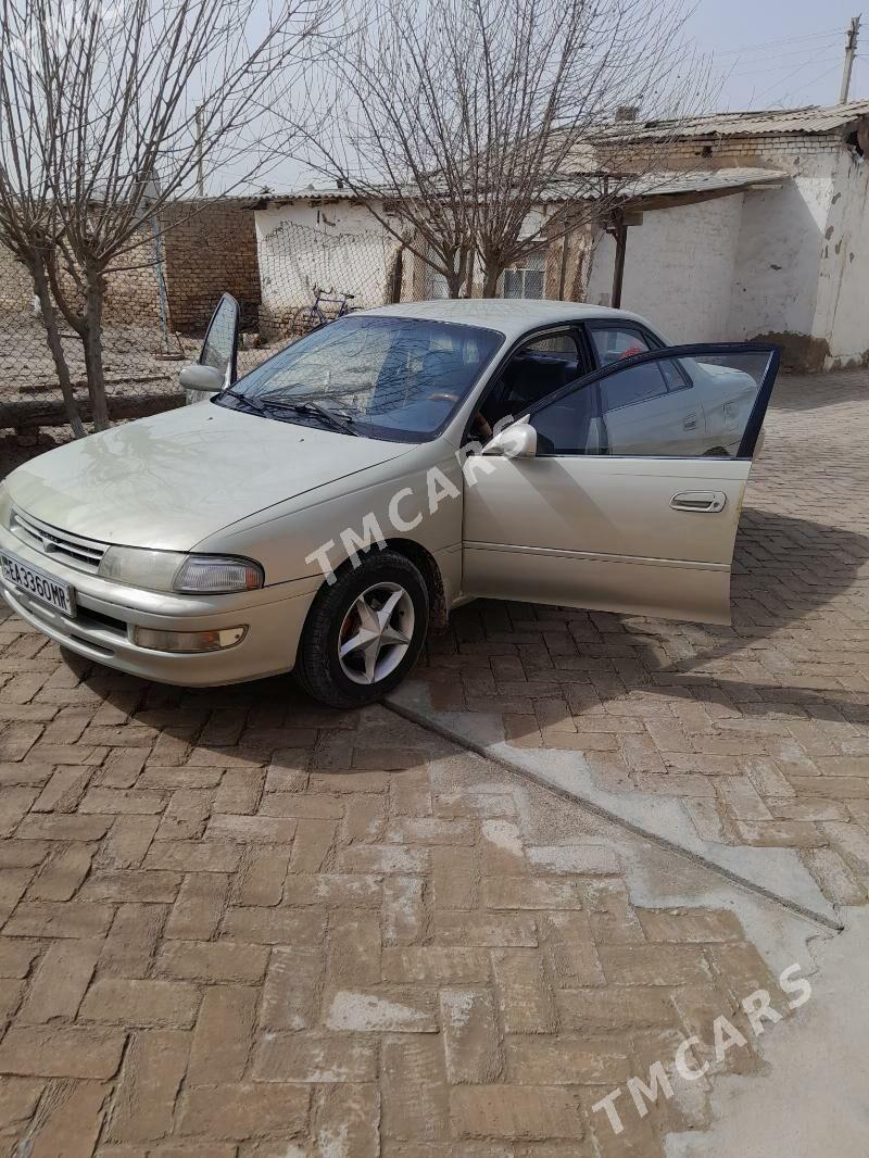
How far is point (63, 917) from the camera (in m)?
2.504
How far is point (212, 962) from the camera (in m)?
2.383
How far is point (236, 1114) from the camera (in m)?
1.991
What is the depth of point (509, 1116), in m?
2.023
